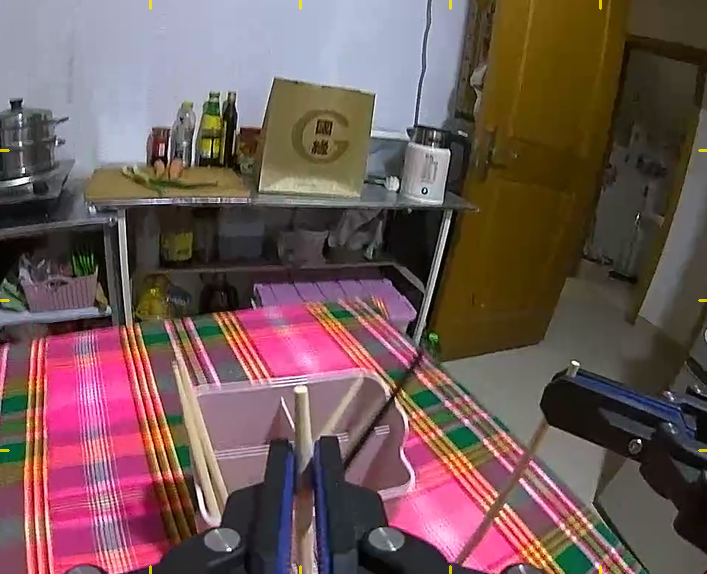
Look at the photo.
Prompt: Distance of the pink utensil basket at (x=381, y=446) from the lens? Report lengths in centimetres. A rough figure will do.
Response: Somewhere near 32 cm.

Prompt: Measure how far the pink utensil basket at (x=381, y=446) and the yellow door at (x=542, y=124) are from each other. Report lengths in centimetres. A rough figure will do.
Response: The distance is about 162 cm.

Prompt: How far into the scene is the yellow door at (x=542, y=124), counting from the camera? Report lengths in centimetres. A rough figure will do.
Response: I'd say 156 cm.

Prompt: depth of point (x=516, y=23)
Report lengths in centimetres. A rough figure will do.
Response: Estimated at 131 cm.

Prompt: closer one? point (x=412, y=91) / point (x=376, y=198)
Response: I'd say point (x=376, y=198).

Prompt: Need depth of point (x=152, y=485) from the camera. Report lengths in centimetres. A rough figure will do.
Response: About 36 cm.

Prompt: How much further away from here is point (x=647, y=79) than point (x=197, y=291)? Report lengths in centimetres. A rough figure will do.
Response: Estimated 134 cm.

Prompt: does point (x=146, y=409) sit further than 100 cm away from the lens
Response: no

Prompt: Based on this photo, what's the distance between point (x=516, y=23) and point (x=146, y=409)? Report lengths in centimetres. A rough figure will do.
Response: Around 159 cm, point to point.

